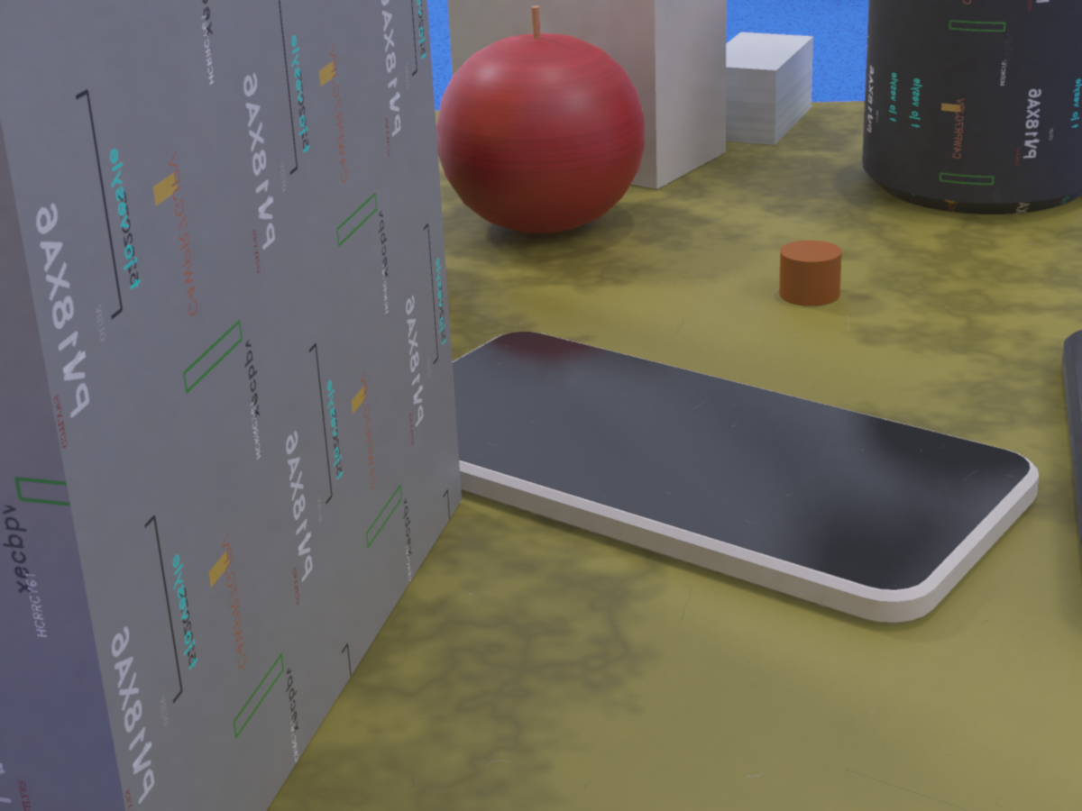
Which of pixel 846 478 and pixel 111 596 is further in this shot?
pixel 846 478

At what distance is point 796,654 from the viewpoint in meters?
0.349

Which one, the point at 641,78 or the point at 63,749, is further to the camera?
the point at 641,78

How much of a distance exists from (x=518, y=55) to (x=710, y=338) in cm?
12.1

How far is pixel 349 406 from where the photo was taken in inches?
13.17

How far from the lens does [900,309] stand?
1.666 ft

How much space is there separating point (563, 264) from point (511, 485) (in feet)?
0.530

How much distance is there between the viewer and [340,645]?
34.0 centimetres

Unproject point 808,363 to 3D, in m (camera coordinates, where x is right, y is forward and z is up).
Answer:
(0.074, 0.476, 0.012)

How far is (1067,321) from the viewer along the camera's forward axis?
49.5 cm

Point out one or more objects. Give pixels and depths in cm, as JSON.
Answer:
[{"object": "phone", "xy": [733, 475], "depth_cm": 40.2}]

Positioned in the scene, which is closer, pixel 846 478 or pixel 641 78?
pixel 846 478

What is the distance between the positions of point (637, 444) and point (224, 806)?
15.9cm

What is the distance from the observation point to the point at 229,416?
0.282 m

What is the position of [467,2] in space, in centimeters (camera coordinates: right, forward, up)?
(-2.7, 63.1, 14.8)

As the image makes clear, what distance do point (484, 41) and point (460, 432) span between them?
24.9 cm

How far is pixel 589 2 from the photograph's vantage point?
0.600 meters

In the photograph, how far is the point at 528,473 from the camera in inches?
16.00
